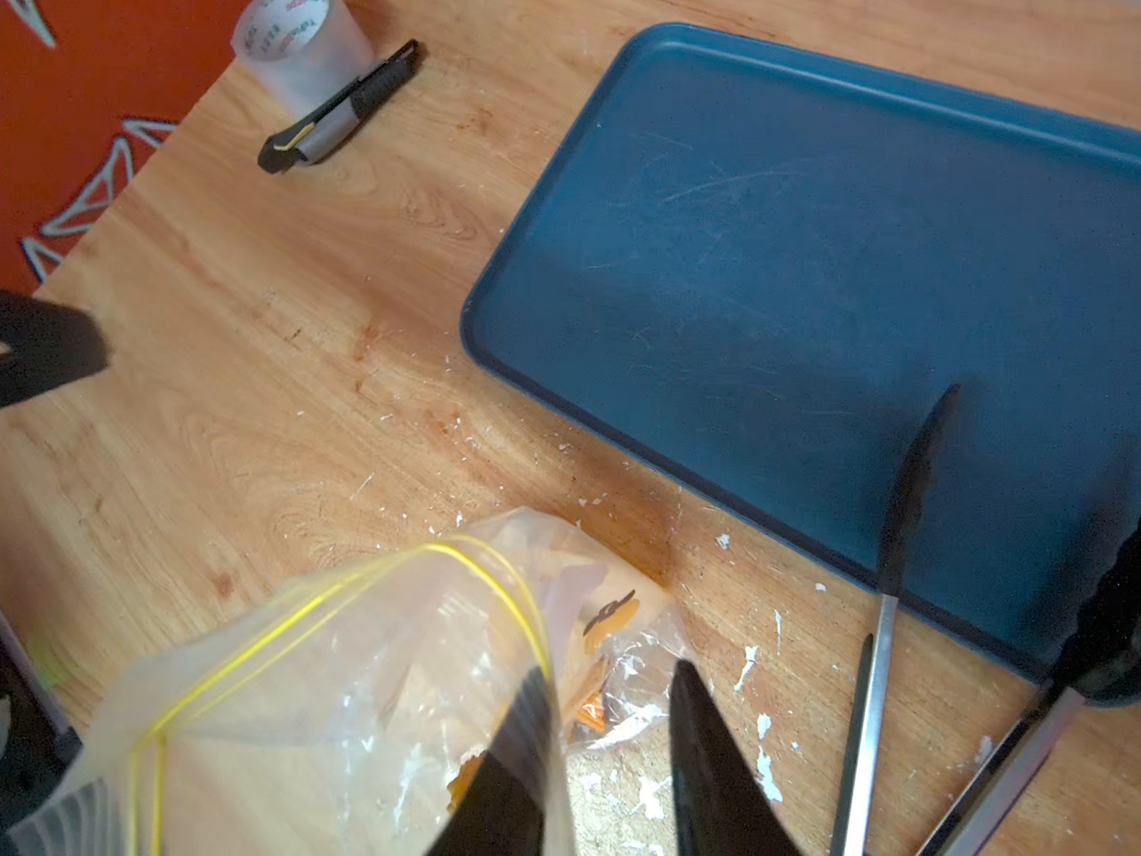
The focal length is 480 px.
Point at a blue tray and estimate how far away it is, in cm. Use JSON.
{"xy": [801, 237], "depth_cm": 28.8}
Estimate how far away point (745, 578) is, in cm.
24.6
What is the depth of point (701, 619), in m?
0.245
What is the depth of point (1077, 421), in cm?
23.4
